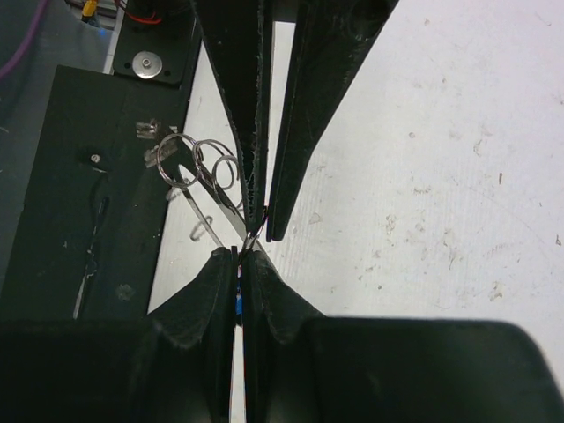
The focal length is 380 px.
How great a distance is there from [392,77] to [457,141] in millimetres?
99

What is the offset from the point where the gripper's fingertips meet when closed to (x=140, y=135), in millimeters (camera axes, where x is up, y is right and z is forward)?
(93, -122, 216)

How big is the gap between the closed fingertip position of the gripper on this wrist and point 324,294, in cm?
25.1

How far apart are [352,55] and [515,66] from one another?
46.9cm

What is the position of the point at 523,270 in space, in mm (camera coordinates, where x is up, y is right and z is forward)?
(-64, 257, 431)

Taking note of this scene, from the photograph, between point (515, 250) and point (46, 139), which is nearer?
point (46, 139)

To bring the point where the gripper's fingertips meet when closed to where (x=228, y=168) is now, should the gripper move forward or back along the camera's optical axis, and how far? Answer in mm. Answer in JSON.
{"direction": "forward", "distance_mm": 235}

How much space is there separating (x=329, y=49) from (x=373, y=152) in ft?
1.110

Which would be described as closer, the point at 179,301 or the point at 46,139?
the point at 179,301

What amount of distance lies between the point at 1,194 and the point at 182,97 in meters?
0.196

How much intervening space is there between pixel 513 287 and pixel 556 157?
0.159 meters

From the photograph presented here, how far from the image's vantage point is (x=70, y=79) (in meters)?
0.357

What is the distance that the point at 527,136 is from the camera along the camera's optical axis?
453 mm

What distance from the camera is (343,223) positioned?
15.63 inches

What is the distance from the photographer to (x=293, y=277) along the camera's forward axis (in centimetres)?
38.0

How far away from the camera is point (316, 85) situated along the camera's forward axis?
9.3cm

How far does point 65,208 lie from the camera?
343mm

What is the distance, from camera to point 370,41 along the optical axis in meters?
0.086

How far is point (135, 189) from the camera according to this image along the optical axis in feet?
1.180

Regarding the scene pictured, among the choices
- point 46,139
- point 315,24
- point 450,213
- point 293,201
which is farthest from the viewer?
point 450,213

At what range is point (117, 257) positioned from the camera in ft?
1.144

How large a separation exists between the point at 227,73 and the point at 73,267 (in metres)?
0.318

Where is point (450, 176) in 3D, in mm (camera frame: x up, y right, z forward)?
(37, 180, 428)

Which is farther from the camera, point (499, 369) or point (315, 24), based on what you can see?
point (315, 24)

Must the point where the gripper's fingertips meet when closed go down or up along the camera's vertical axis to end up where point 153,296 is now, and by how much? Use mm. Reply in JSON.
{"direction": "down", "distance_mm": 62}

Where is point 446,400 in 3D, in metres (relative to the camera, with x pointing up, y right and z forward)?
(-0.015, 0.013, 0.031)

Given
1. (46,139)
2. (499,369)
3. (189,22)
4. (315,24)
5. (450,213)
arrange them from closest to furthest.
(499,369) → (315,24) → (46,139) → (189,22) → (450,213)
